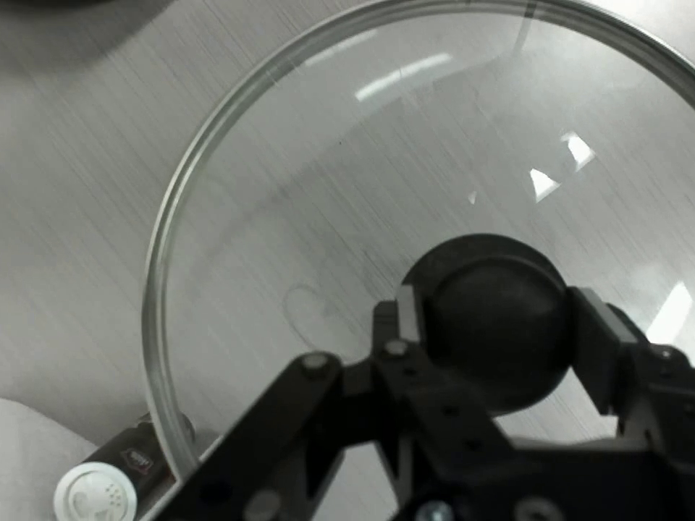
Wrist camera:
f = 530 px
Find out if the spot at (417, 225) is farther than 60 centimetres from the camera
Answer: no
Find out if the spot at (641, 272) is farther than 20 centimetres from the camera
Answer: yes
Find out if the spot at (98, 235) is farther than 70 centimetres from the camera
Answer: no
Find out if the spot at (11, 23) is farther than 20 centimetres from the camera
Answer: yes
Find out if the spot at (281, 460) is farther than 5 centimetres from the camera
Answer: yes
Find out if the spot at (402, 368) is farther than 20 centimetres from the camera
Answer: no
